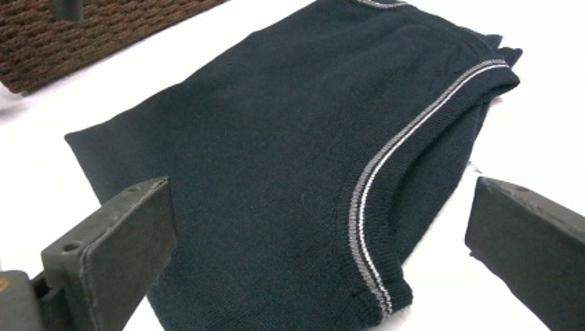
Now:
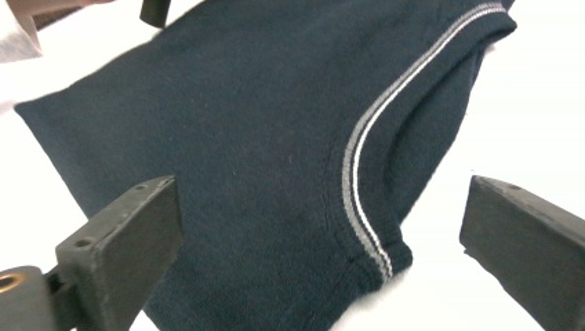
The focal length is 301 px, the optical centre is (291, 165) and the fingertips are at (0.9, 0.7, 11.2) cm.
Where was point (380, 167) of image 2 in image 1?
[385, 209]
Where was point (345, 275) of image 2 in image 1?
[347, 308]
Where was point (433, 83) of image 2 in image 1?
[439, 132]
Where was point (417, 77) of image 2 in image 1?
[423, 126]
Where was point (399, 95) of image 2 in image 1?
[406, 142]
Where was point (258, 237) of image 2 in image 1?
[270, 267]
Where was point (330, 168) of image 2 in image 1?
[338, 208]
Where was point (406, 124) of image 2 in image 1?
[411, 170]
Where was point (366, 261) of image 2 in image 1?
[367, 296]
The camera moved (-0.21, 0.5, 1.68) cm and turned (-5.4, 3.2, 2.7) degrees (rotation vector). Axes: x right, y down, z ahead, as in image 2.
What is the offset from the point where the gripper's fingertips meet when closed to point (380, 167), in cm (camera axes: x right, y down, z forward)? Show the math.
Match in image 1: (385, 209)
Lens distortion: small, but the shift is too small to rely on once the turn is undone
Depth ≈ 14.7 cm
Right of the camera = (x - centre x) * depth / focal length = (380 - 291) * 14.7 / 301 = 4.3 cm
Down from the camera = (y - centre y) * depth / focal length = (167 - 165) * 14.7 / 301 = 0.1 cm
From the fingertips = (right, down, depth) - fingertips = (4.3, 0.1, 14.7) - (0.9, 0.7, 11.2) = (3.4, -0.6, 3.5) cm
Would closing now pinch that exact spot? no
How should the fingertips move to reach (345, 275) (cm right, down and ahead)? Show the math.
Match in image 1: (347, 308)
Lens distortion: small, but the shift is too small to rely on once the turn is undone
Depth ≈ 12.3 cm
Right of the camera = (x - centre x) * depth / focal length = (345 - 291) * 12.3 / 301 = 2.2 cm
Down from the camera = (y - centre y) * depth / focal length = (275 - 165) * 12.3 / 301 = 4.5 cm
From the fingertips = (right, down, depth) - fingertips = (2.2, 4.5, 12.3) - (0.9, 0.7, 11.2) = (1.3, 3.8, 1.1) cm
Would closing now pinch that exact spot? no
